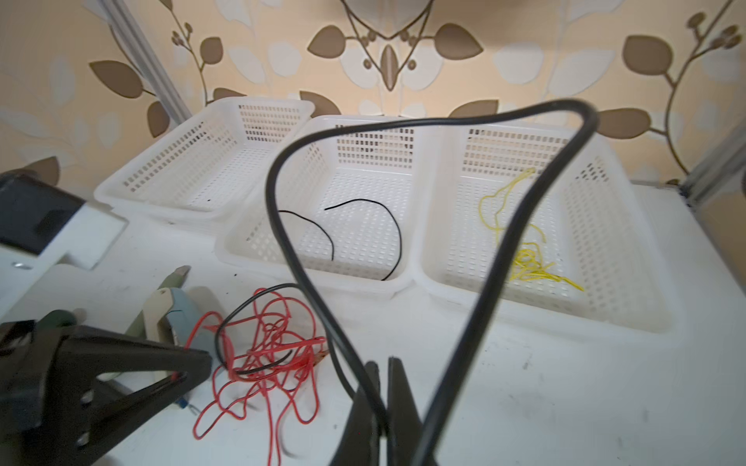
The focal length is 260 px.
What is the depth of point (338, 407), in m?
0.071
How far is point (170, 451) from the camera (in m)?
0.286
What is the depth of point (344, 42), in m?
0.497
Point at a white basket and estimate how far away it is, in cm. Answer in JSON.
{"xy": [187, 180], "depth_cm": 55.1}
